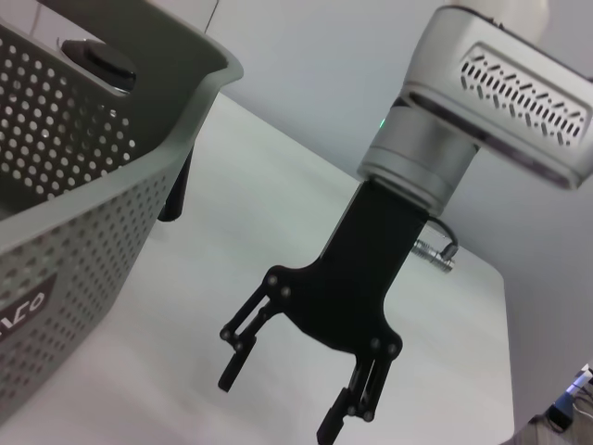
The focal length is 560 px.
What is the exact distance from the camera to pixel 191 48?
340 mm

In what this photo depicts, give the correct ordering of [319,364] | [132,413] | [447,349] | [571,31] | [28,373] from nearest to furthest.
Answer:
[28,373], [132,413], [319,364], [447,349], [571,31]

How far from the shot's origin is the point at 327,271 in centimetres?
30.2

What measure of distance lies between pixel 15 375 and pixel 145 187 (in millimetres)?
102

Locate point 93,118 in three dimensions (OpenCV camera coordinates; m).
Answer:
(-0.130, -0.072, 0.375)

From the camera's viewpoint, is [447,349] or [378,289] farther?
[447,349]

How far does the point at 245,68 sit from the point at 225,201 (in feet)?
1.176

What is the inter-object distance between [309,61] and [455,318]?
1.448ft

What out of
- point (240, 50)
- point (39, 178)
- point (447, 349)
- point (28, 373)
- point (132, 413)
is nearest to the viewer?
point (28, 373)

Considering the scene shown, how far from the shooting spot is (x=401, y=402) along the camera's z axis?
0.466m

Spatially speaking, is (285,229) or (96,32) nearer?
(96,32)

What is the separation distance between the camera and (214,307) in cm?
44.7

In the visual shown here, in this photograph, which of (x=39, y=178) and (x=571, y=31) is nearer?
(x=39, y=178)

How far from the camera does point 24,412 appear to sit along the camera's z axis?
299 millimetres

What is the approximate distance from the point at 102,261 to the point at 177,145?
69mm

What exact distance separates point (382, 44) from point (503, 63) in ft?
2.021

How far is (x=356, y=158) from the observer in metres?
0.893

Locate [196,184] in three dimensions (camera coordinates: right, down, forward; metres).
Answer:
(-0.101, -0.046, 0.604)

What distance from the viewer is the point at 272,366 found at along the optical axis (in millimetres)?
424

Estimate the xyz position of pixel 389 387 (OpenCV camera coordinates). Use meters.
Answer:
(0.082, 0.135, 0.474)

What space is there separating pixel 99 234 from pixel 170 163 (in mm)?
45

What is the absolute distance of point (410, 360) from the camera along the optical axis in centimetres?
52.5

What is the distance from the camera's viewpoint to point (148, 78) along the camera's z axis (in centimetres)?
35.5
